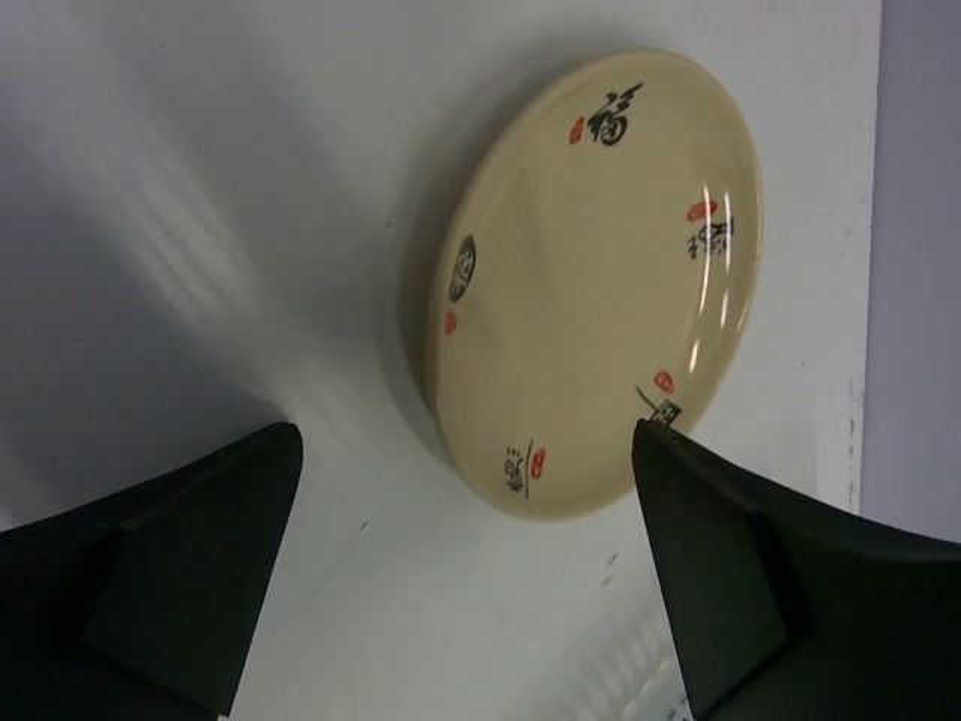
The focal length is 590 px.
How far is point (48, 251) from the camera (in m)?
0.108
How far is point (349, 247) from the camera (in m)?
0.141
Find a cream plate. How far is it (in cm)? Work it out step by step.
Position in the image: (602, 251)
Edge pixels: (517, 514), (670, 55)
Size in the image = √((670 - 517)² + (514 - 55)²) = 484 px
Real size ≈ 14.2 cm
Depth = focal length × real size / size in the image = 590 × 14.2 / 484 = 17.3 cm
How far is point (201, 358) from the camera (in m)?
0.130
